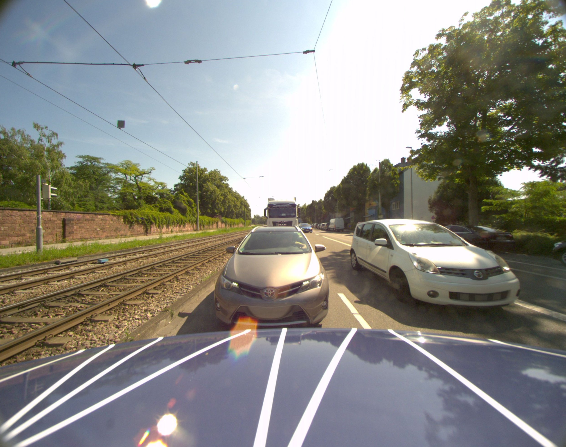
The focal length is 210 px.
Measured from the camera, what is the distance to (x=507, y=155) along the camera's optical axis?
13.0 m

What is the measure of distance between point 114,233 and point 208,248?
985 centimetres

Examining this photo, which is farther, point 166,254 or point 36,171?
point 36,171

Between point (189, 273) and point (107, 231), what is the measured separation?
14942mm

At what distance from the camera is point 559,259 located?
7.25m

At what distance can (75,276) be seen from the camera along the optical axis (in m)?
6.25

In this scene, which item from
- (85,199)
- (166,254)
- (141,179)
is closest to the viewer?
(166,254)

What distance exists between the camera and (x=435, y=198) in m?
20.1

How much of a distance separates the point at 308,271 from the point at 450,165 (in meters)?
15.4

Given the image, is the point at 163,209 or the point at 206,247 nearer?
the point at 206,247

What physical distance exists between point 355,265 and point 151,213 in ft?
75.8

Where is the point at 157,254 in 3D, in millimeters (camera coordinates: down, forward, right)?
(1760, 11514, -6972)

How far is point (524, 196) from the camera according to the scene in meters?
15.1

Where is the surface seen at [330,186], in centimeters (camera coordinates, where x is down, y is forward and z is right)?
(-1119, 6338, 1475)

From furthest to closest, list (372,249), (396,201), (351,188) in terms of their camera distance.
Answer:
(351,188)
(396,201)
(372,249)

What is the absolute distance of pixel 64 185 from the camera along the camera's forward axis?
26003 mm

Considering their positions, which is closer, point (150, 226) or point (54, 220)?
point (54, 220)

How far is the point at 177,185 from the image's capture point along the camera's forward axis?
2968 inches

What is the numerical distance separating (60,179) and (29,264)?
2741cm

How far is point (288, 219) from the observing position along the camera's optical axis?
54.4 feet

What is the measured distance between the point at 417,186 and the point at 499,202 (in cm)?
1592

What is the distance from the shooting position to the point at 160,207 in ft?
86.4

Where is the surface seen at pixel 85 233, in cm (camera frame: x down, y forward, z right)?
(74, 1505, -1426)
